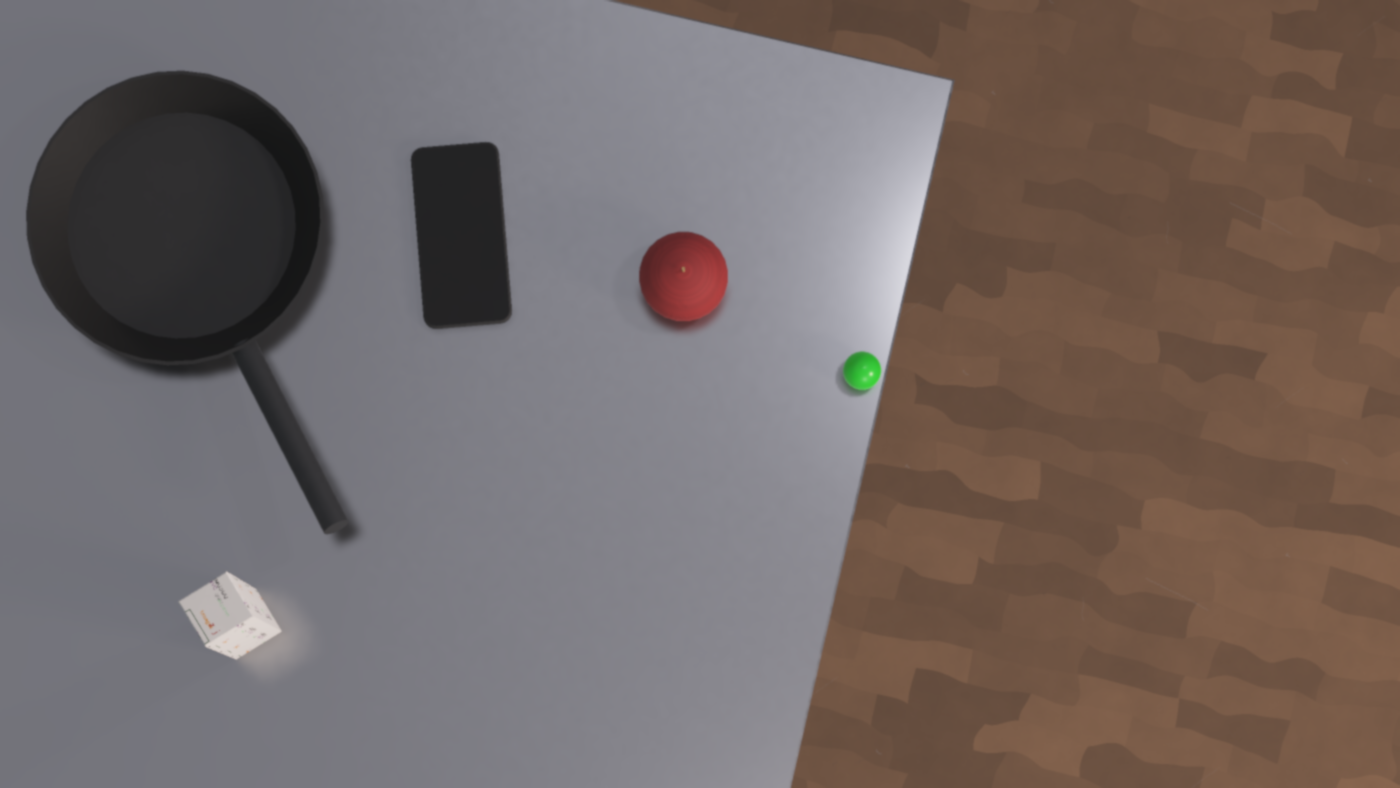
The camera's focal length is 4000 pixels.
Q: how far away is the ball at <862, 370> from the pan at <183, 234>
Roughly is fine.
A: Roughly 0.6 meters.
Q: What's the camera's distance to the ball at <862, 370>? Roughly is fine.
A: Looks like 3.2 meters.
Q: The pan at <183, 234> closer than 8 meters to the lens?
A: yes
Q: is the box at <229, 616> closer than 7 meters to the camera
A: yes
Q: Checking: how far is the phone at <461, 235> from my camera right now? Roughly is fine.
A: 3.3 meters or so.
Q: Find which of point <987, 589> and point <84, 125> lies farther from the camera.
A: Point <987, 589> is deeper.
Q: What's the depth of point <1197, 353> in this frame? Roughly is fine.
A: Somewhere near 3.9 meters.
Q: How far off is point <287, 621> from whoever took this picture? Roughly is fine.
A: Roughly 3.2 meters.
